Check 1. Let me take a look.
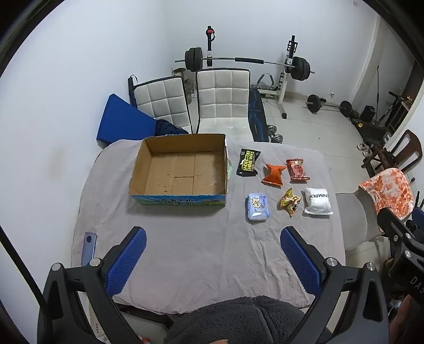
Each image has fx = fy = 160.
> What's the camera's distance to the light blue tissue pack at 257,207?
It's roughly 55.1cm from the lens.
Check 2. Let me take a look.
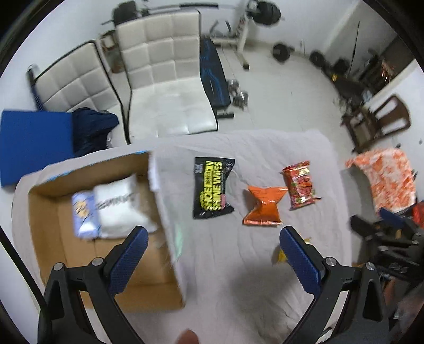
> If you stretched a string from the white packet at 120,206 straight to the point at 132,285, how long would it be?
Looks like 18.7cm.
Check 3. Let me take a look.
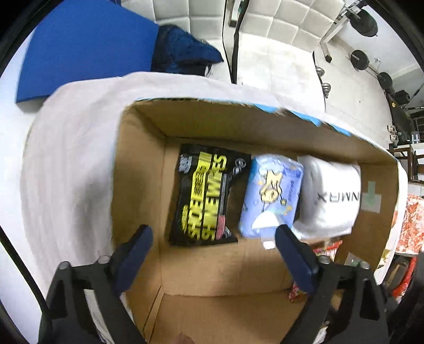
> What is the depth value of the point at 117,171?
It's about 9.7cm away.
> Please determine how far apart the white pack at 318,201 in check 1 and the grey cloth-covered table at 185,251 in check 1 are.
I'd say 51.7cm.
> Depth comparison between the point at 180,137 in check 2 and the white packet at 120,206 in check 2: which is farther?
It would be the point at 180,137 in check 2.
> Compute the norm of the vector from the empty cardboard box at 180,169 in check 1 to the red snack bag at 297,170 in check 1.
Looks like 49.4cm.
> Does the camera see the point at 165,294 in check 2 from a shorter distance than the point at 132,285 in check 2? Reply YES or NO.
YES.
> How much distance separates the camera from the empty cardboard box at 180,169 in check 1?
It's about 66.3cm away.
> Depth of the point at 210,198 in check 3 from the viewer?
Roughly 18.0cm from the viewpoint.
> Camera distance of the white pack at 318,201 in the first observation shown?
52.1cm from the camera.
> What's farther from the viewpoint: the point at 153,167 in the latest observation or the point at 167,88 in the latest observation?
The point at 167,88 in the latest observation, I'd say.
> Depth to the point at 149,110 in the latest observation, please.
10.5cm or so.
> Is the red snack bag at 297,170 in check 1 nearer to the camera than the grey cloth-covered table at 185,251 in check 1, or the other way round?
the grey cloth-covered table
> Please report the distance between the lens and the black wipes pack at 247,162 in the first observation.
About 65.2cm from the camera.
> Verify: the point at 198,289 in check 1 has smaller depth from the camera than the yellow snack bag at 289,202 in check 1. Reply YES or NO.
YES.
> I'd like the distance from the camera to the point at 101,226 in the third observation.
I'd estimate 18.5cm.
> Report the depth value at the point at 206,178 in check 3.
Looks like 18.1cm.
